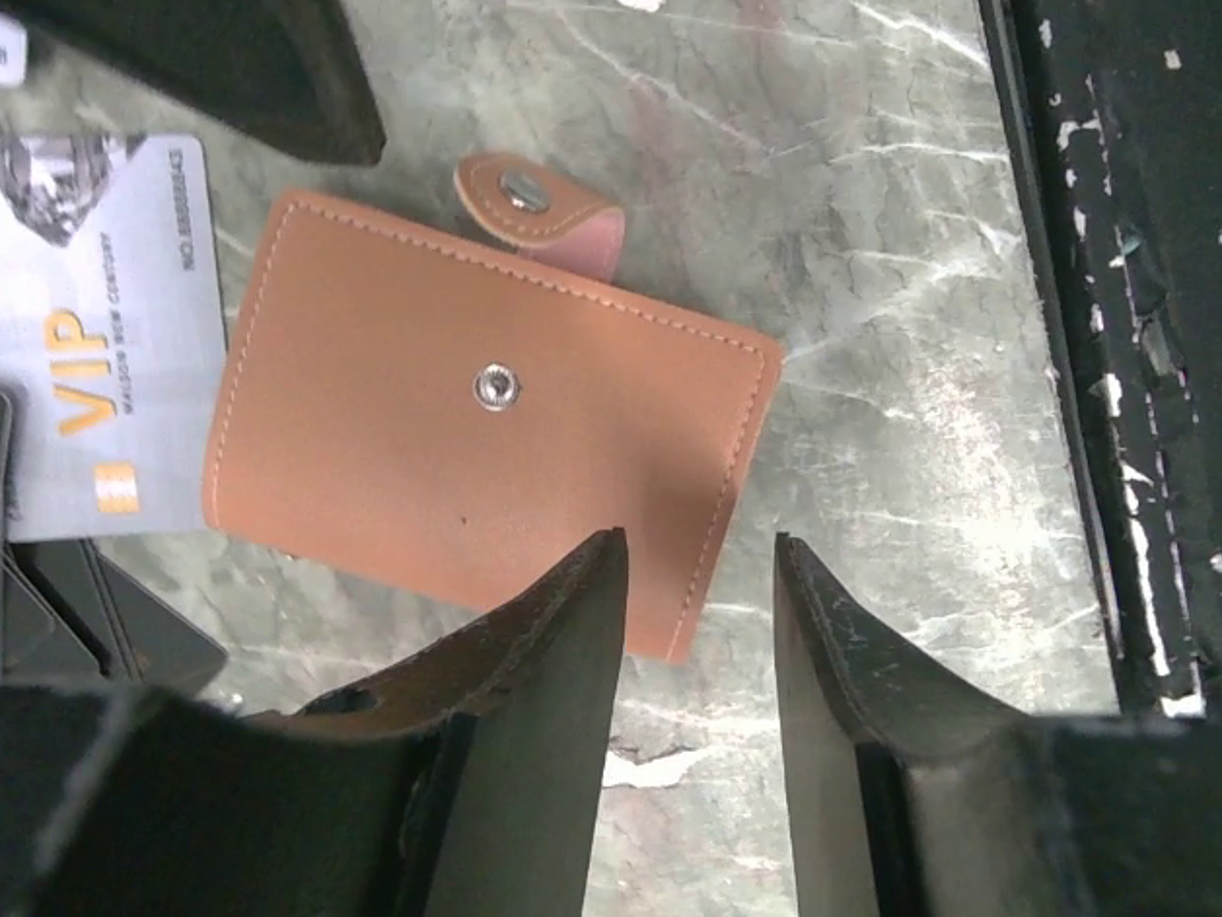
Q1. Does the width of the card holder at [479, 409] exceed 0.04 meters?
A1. Yes

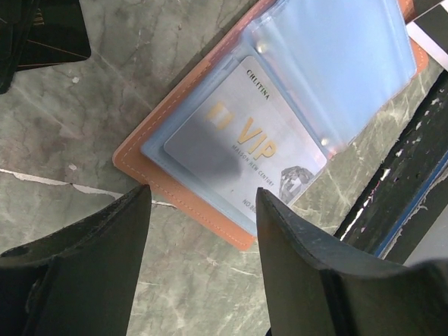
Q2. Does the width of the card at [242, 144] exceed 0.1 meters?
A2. No

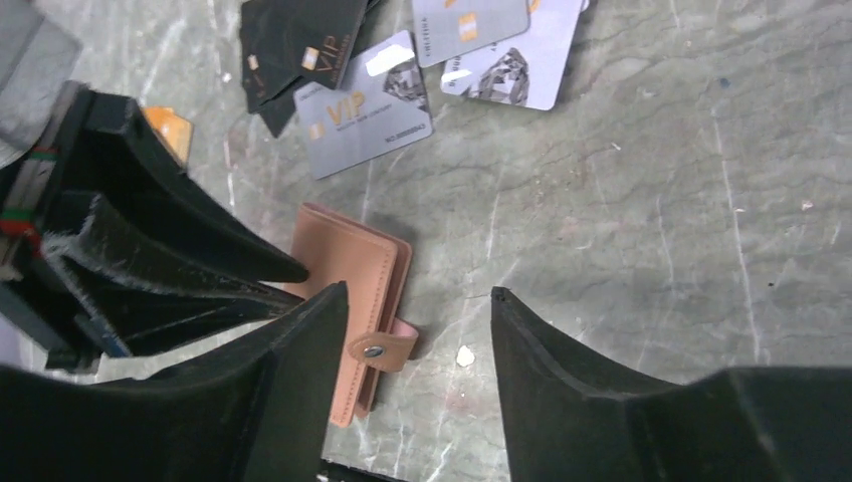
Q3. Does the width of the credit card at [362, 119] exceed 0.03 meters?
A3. Yes

